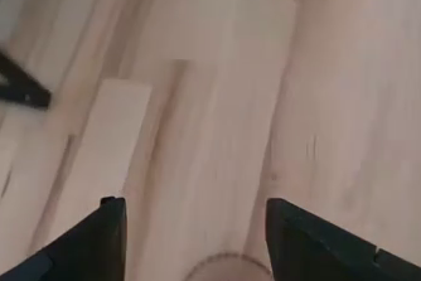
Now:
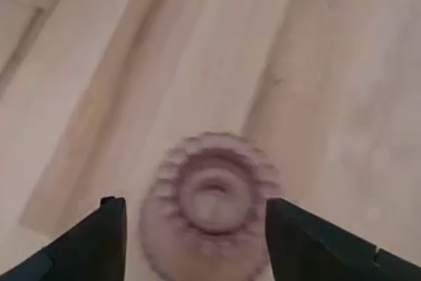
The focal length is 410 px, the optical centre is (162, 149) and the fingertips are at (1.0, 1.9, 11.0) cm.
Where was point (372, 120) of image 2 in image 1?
[355, 201]
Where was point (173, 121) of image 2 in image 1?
[194, 223]
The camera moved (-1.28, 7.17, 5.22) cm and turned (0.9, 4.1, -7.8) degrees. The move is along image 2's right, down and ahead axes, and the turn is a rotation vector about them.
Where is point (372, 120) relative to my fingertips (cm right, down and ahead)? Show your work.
Same point in image 1: (355, 201)
Lens distortion: small
Without the rotation = (355, 201) rotated by (-0.9, -4.1, 7.8) degrees = (312, 229)
Disparity in y = 229 - 120 = 109 px
Pixels from centre = 229 - 149 = 80 px
Depth = (focal length * move down - pixels from centre * move ahead) / disparity = (410 * 7.17 - 80 * 5.22) / 109 = (2939.7 - 417.6) / 109 = 2522.1 / 109 = 23.1 cm
Right of the camera: about 12.0 cm
Down from the camera: about -1.6 cm
Offset = (right, down, depth) - fingertips = (12.0, -1.6, 23.1) - (1.0, 1.9, 11.0) = (11.0, -3.5, 12.1) cm
If I closed now, would that point be between the fingertips? no
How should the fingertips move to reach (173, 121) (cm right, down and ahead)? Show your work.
Same point in image 1: (194, 223)
Lens distortion: small
Without the rotation = (194, 223) rotated by (-0.9, -4.1, 7.8) degrees = (154, 231)
Disparity in y = 231 - 121 = 110 px
Pixels from centre = 231 - 149 = 82 px
Depth = (focal length * move down - pixels from centre * move ahead) / disparity = (410 * 7.17 - 82 * 5.22) / 110 = (2939.7 - 428.04) / 110 = 2511.66 / 110 = 22.8 cm
Right of the camera = (x - centre x) * depth / focal length = (173 - 162) * 22.8 / 410 = 0.6 cm
Down from the camera = (y - centre y) * depth / focal length = (121 - 149) * 22.8 / 410 = -1.6 cm
Offset = (right, down, depth) - fingertips = (0.6, -1.6, 22.8) - (1.0, 1.9, 11.0) = (-0.4, -3.5, 11.8) cm
If I closed now, would that point be between the fingertips? no
